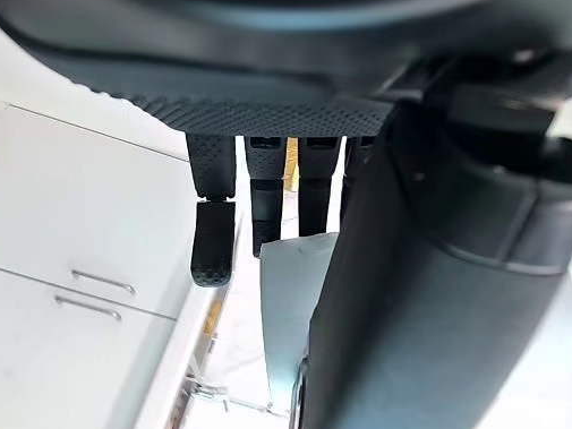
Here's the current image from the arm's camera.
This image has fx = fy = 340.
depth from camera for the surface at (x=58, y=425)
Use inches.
about 23.7 inches
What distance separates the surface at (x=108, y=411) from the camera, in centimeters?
about 62.6 centimeters
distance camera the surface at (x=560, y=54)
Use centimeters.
about 4.5 centimeters
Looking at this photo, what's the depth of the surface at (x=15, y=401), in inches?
about 24.0 inches
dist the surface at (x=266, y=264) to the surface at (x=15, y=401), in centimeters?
about 75.9 centimeters
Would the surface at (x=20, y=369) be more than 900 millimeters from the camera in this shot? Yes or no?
no
